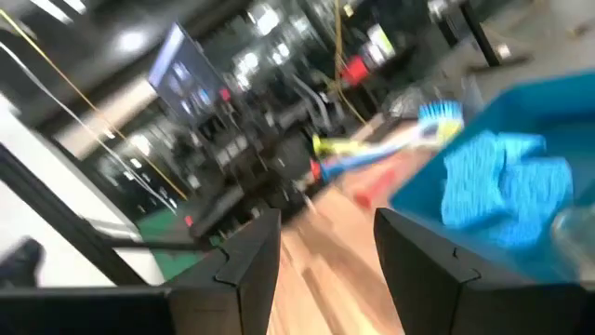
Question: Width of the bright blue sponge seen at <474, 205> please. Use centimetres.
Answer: A gripper closing on the bright blue sponge seen at <474, 205> needs an opening of about 5.6 cm.

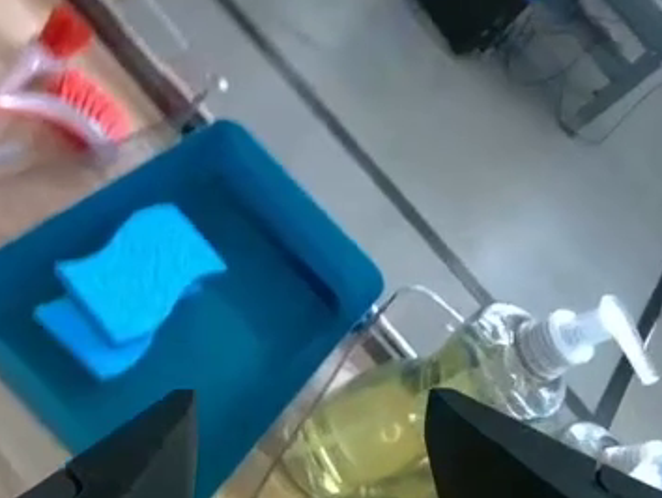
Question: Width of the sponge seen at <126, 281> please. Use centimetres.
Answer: A gripper closing on the sponge seen at <126, 281> needs an opening of about 6.3 cm.

